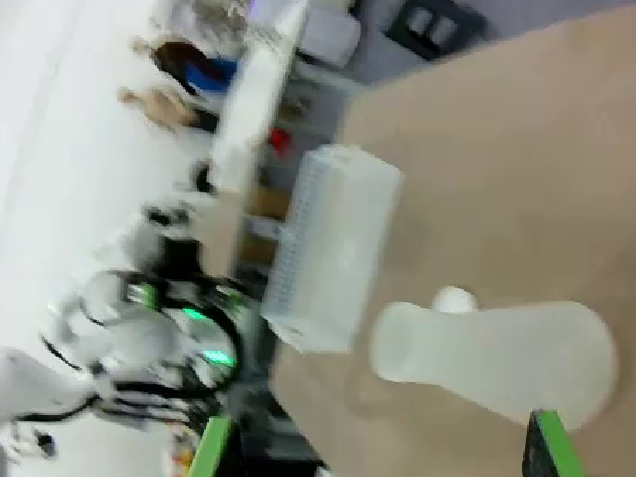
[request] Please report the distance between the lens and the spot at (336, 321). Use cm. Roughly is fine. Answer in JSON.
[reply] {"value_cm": 68}
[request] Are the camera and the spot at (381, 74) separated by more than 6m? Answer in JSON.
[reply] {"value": false}
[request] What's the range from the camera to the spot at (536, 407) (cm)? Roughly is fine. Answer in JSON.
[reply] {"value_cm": 30}
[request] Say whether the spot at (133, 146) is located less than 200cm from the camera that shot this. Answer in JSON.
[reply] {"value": false}
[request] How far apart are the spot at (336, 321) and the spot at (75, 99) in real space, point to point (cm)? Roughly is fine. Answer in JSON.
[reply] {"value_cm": 400}
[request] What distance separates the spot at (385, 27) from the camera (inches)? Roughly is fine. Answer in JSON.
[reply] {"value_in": 86}
